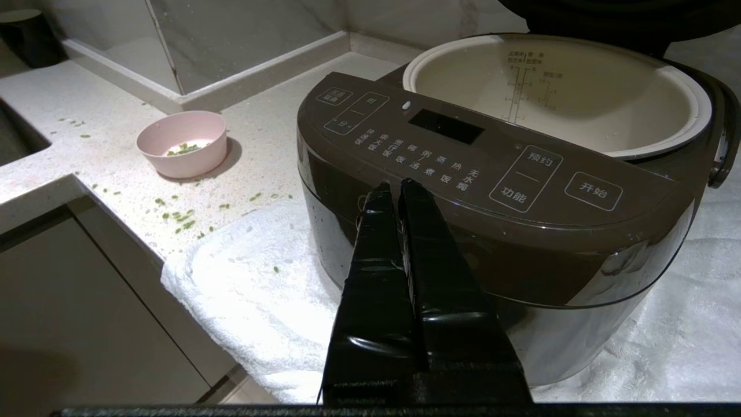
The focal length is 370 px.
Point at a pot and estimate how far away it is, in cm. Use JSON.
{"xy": [567, 92], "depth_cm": 40.2}
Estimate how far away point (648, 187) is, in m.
0.17
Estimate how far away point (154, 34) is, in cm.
53.8
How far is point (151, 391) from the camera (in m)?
0.85
